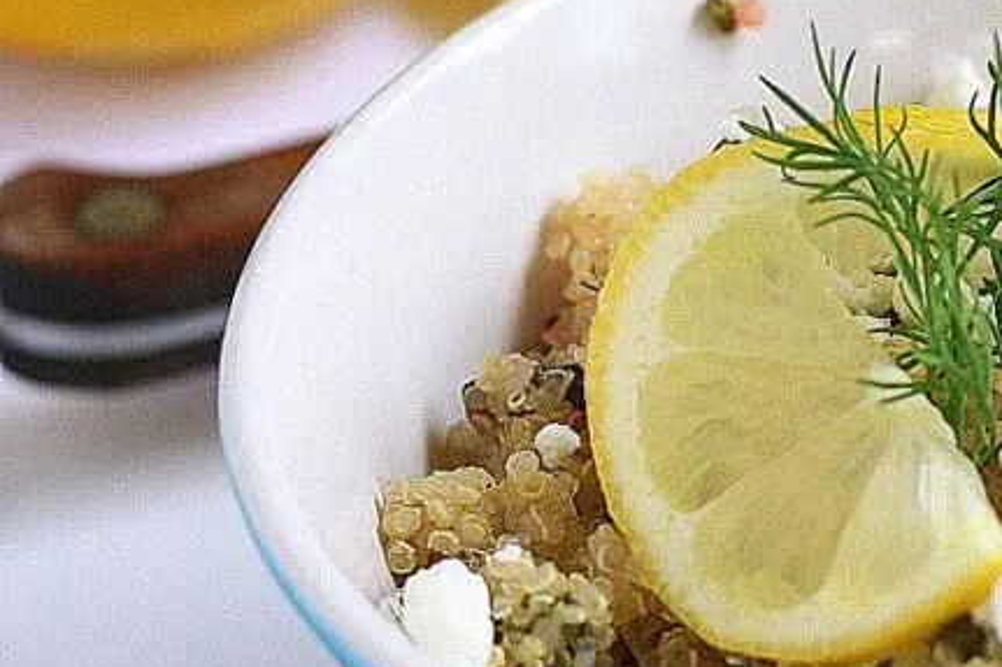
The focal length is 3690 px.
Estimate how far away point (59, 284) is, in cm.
49.5
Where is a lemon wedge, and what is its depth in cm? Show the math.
Pixel: (775, 433)
Edges: (654, 201), (886, 651)
Size in the image = √((886 - 654)² + (651 - 201)²) = 506 px
Actual size ≈ 5.2 cm
Depth = focal length × actual size / size in the image = 3690 × 5.2 / 506 = 37.9 cm
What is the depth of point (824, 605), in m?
0.363
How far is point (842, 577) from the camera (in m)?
0.363
